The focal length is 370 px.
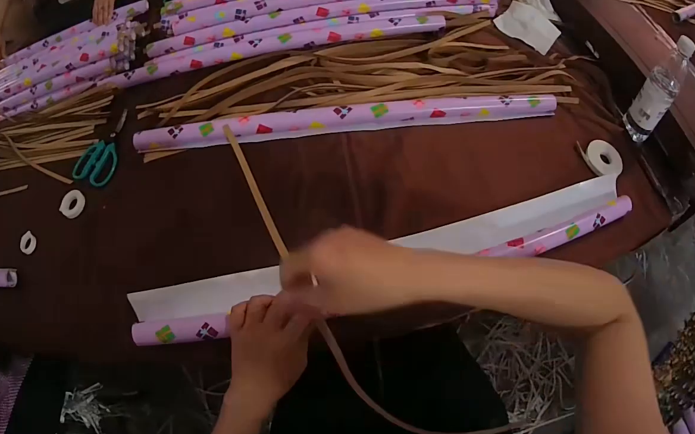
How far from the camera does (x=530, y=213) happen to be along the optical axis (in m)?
0.448

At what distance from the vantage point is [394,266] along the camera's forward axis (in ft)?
0.936

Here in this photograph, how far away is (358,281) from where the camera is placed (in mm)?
283

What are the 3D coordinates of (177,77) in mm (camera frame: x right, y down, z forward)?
(-317, -250, 589)

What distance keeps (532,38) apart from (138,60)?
2.845 feet

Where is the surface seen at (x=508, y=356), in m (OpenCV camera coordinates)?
(0.521, 0.472, 1.059)

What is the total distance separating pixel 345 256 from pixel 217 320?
198 millimetres

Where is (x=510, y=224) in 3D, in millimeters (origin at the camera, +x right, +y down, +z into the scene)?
(210, 14, 440)

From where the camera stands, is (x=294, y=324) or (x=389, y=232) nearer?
(x=294, y=324)

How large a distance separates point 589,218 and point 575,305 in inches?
8.70

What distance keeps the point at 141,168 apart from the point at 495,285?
1.715 feet

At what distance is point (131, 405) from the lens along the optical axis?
2.827 feet

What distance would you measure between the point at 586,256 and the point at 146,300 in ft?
1.862

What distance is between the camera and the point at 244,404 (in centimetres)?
33.7

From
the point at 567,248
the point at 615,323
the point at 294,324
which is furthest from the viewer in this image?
the point at 567,248

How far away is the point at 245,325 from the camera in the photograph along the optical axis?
14.62 inches

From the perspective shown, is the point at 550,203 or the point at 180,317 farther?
the point at 550,203

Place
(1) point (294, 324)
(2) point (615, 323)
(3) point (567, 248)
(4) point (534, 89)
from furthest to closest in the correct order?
(4) point (534, 89) → (3) point (567, 248) → (1) point (294, 324) → (2) point (615, 323)

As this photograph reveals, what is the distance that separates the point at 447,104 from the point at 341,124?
0.165 meters

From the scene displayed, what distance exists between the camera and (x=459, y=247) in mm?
420

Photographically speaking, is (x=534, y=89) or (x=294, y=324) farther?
(x=534, y=89)

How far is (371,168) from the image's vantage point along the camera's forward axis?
1.632 ft

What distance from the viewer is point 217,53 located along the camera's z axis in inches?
23.30
